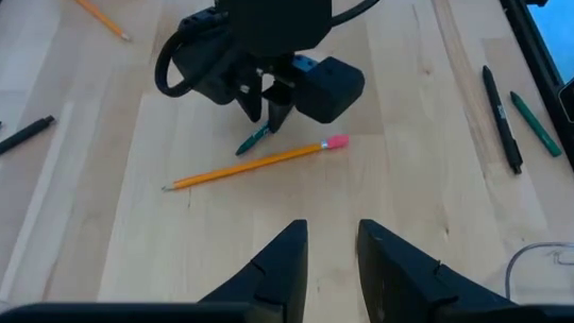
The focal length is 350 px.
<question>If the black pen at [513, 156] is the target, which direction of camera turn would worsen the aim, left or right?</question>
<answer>left</answer>
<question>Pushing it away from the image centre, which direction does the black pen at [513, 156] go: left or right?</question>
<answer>right</answer>
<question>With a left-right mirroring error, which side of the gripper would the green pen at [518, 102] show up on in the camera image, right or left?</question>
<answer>left</answer>
